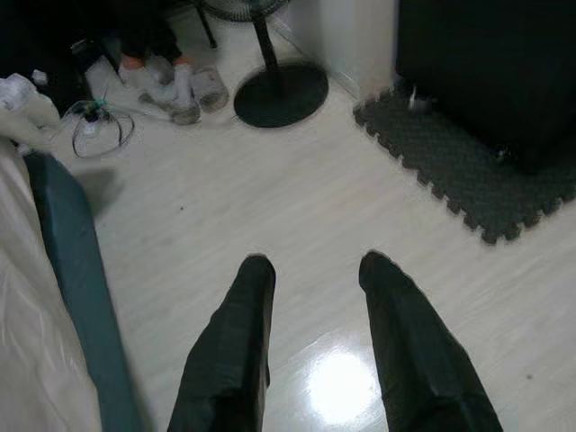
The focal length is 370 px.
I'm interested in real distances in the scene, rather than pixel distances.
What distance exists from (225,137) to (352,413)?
2.799 feet

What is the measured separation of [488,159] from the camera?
905 mm

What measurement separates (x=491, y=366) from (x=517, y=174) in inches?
17.75

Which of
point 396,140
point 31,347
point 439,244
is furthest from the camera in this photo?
point 396,140

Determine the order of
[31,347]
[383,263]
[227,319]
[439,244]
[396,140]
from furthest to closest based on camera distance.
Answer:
[396,140]
[439,244]
[31,347]
[383,263]
[227,319]

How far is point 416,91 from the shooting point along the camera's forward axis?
3.371 feet

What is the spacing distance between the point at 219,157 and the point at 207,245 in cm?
30.8

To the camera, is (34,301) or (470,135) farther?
(470,135)

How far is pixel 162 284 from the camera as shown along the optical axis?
3.058 ft

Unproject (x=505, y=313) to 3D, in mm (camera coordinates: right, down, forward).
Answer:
(431, 197, 738)

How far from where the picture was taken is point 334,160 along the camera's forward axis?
102.7 cm

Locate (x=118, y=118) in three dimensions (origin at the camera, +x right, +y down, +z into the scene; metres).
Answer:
(-0.640, -0.361, 1.363)

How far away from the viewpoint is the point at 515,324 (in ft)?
2.373

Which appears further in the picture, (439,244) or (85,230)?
(85,230)

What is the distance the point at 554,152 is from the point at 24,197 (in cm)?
120.6

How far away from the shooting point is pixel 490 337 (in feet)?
2.362

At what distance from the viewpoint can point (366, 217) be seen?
914 mm

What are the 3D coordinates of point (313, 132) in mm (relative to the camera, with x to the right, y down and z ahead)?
(68, -248, 1102)

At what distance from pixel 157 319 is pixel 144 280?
0.394 ft

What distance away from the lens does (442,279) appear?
2.628 feet

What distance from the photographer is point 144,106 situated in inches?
53.74

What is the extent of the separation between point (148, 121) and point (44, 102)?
45.9 centimetres

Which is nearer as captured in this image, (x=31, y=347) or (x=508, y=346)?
(x=31, y=347)
